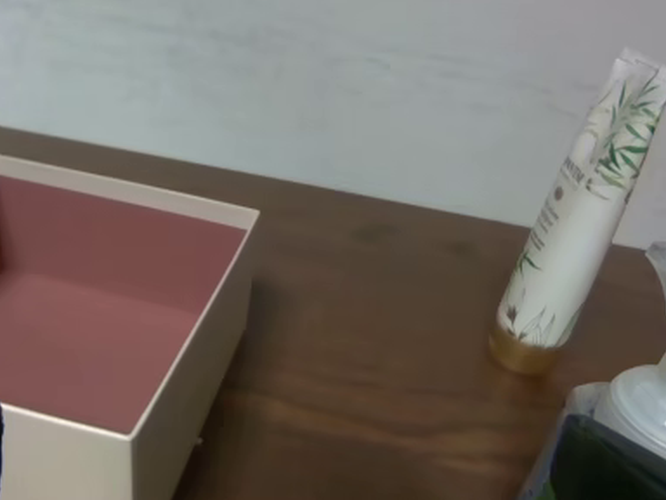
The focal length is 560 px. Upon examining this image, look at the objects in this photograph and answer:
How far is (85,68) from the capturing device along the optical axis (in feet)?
1.883

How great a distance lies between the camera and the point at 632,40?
516mm

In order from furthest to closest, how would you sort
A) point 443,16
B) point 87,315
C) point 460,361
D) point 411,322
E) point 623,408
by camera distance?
point 443,16 > point 411,322 > point 460,361 > point 87,315 > point 623,408

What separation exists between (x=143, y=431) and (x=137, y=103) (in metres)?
0.470

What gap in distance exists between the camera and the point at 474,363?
0.400 metres

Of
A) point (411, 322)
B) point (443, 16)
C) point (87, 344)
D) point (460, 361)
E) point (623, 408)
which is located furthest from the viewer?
point (443, 16)

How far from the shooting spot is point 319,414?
33.3 cm

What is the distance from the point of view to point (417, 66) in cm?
54.3

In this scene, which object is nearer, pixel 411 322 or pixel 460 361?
pixel 460 361

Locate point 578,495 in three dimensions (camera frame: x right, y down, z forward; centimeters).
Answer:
(3.8, 3.8, 9.2)

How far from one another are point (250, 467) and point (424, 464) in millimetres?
95

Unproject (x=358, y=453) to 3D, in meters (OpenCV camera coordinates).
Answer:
(0.013, 0.112, 0.312)

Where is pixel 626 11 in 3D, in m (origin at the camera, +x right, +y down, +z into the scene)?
(0.249, -0.203, 0.505)

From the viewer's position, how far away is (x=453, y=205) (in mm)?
608

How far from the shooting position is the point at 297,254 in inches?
19.15

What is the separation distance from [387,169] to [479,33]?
0.153 metres

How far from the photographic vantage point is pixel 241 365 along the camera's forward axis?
356 millimetres

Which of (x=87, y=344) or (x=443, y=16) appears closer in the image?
(x=87, y=344)

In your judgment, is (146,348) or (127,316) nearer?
(146,348)

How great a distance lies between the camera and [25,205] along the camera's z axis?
0.361 metres

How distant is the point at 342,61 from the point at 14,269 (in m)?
0.348

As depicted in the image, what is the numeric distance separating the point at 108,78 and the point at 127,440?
492 millimetres

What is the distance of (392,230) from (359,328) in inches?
6.64
